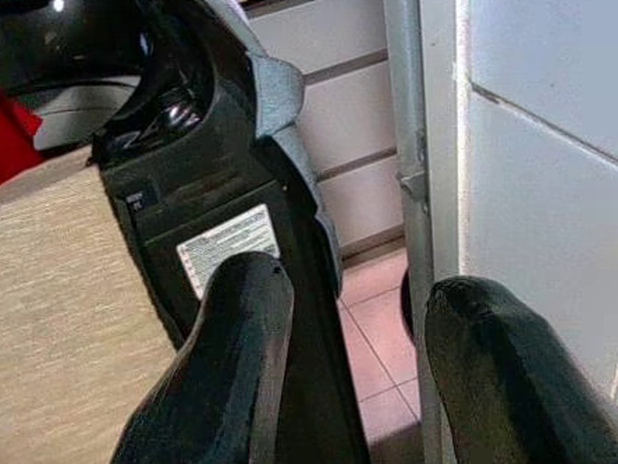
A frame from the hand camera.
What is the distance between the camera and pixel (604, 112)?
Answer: 19.4 centimetres
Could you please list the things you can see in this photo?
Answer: I can see a glossy black machine-like object, a grey cloth, a light wood-patterned panel, something red, a metal frame and two dark gripper fingers.
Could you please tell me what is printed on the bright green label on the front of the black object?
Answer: The label is actually white rather than bright green, and its small print is too blurry to read.
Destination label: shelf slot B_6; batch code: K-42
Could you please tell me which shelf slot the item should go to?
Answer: Shelf slot B_6
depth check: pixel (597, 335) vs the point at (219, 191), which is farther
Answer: the point at (219, 191)
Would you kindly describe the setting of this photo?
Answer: It looks like a narrow indoor space with a pink tiled floor and a pale tiled wall.
